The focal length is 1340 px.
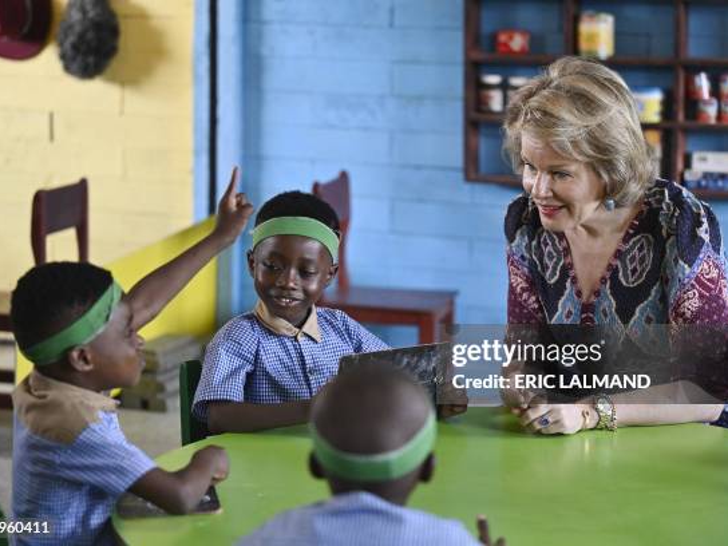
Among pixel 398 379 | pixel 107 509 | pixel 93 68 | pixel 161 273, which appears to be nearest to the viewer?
pixel 398 379

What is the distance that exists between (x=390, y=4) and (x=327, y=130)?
22.8 inches

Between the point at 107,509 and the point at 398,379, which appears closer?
the point at 398,379

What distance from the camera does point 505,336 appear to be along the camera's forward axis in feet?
9.47

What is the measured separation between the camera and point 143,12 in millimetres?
5382

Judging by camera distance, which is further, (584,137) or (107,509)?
(584,137)

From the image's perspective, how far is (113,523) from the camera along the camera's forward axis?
2037 millimetres

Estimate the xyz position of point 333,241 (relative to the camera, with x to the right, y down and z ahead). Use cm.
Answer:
(-6, -6, 270)

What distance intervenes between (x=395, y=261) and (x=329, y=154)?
0.52m

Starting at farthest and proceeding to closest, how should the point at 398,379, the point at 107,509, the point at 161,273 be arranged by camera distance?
the point at 161,273 > the point at 107,509 > the point at 398,379

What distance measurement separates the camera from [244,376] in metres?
2.60

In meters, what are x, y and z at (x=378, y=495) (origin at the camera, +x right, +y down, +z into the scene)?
(0.02, 0.26, 1.53)

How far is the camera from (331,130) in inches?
217

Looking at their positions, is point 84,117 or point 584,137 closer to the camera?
point 584,137

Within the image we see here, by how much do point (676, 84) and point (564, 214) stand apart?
2507mm

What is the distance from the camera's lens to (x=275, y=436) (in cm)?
247

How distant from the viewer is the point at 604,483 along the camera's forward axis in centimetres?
225

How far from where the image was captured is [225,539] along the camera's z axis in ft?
6.46

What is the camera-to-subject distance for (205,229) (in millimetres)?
5495

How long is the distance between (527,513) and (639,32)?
3.36m

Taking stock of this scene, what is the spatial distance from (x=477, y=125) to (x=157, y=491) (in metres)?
3.53

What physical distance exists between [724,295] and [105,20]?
11.0 feet

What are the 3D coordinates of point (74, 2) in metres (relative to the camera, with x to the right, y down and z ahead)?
(-1.14, -1.06, 5.25)
